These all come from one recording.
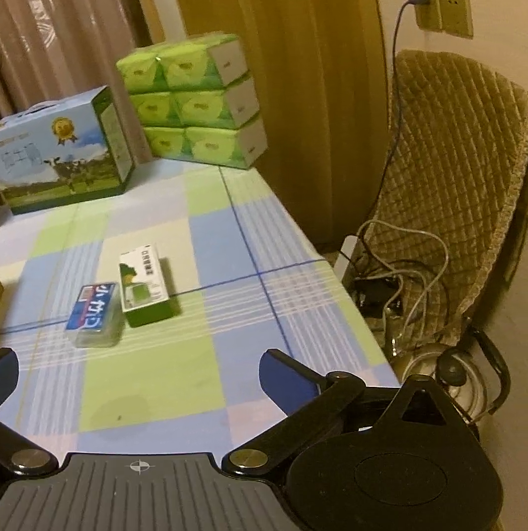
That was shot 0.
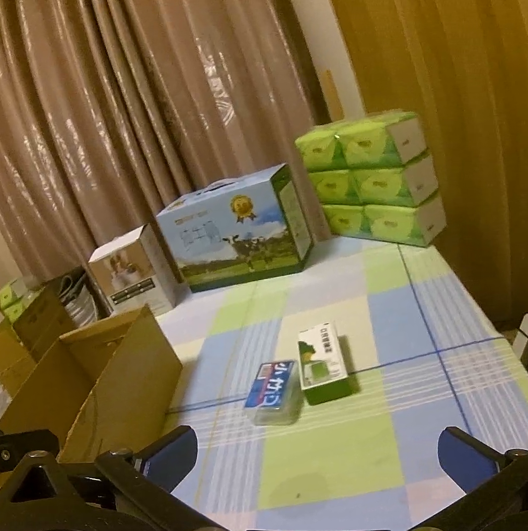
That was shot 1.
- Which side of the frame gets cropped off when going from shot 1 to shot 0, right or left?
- left
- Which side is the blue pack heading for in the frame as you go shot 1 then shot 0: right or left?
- left
